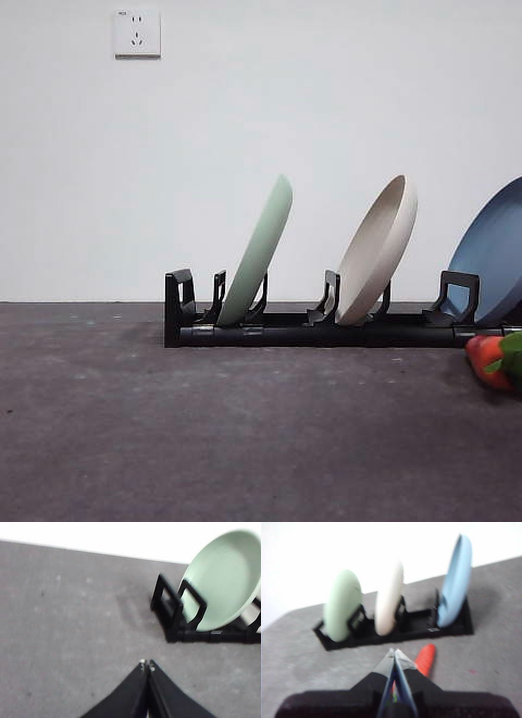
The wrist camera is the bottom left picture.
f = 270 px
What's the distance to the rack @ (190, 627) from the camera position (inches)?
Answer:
18.8 in
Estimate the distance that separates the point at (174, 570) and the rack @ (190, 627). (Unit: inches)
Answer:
14.5 in
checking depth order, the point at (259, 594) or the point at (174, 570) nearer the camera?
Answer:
the point at (259, 594)
